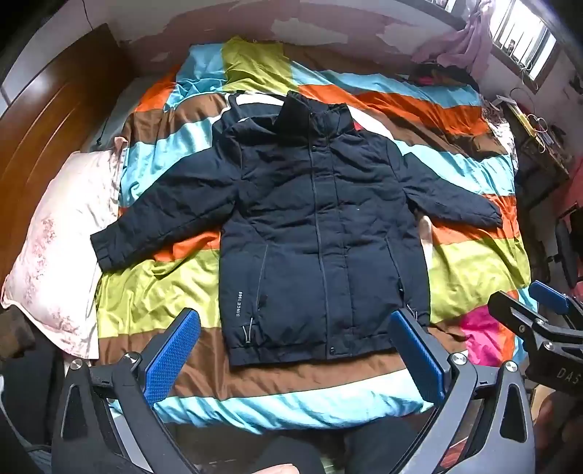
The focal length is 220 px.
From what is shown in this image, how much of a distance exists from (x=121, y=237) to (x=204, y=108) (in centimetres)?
46.0

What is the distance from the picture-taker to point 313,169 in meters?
0.574

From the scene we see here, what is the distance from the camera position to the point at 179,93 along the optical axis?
2.106ft

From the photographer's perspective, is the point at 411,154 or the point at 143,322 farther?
the point at 411,154

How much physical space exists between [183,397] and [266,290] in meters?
0.321

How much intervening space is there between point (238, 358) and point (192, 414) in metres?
0.186

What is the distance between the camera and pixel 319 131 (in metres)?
0.564

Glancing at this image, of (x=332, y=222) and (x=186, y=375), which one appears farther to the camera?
(x=332, y=222)

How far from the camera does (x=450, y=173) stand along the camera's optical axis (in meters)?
0.670

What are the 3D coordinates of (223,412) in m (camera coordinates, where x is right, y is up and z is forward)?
(-0.152, -0.365, 0.377)

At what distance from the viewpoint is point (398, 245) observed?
54.2cm

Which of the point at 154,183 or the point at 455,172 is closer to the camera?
the point at 154,183

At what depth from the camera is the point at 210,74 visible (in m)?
0.664

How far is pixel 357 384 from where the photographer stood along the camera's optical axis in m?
0.426

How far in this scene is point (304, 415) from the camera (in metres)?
0.391

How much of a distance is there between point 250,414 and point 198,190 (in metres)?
0.547

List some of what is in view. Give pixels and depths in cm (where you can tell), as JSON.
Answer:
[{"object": "colourful striped cover", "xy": [474, 262], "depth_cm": 52.9}, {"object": "window", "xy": [523, 35]}, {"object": "pale pink pillow", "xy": [62, 233]}, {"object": "wooden headboard", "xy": [47, 120]}, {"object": "dark navy jacket", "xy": [310, 226], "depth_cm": 55.9}]

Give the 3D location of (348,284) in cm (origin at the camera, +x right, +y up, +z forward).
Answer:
(12.5, -8.8, 49.2)
